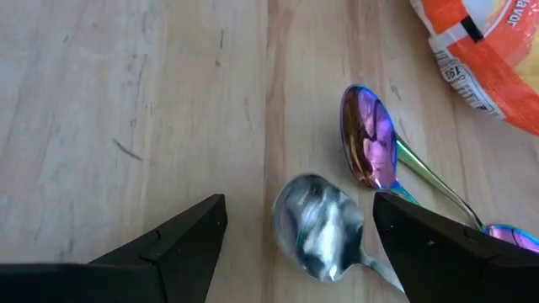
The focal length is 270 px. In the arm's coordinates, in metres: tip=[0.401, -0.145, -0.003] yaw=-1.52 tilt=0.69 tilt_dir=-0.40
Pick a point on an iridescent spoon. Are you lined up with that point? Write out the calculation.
Iridescent spoon: pixel (368, 146)
Where the gripper would land if lowered vertically: (297, 201)
Error right in the image ~ 0.025 m
Error up in the image ~ 0.021 m
Image right, in the arm's axes = (cos(yaw), sin(yaw)) = (cos(-1.52), sin(-1.52)) = (0.051, -0.999)
Image up, in the arm's axes = (-sin(yaw), cos(yaw)) = (0.999, 0.051)
Move = error right * image right + error up * image up = 0.025 * (0.051, -0.999) + 0.021 * (0.999, 0.051) = (0.022, -0.024) m
Target = tip + move = (0.401, -0.145) + (0.022, -0.024) = (0.423, -0.169) m
Distance to move = sqrt(0.022**2 + (-0.024)**2) = 0.033 m
Lined up (within 0.02 m)? 0.033 >= 0.02, so no
